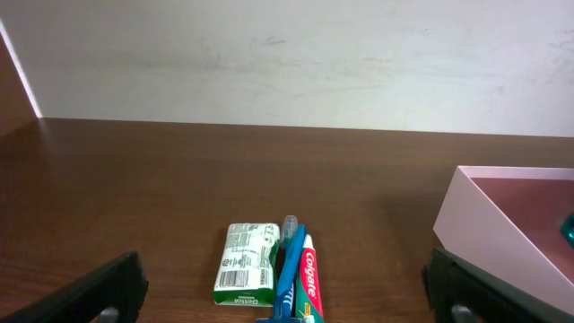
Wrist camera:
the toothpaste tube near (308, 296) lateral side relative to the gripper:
right
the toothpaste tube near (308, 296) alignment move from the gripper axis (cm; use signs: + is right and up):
(1.8, -14.4)
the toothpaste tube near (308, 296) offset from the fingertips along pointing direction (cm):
10.5
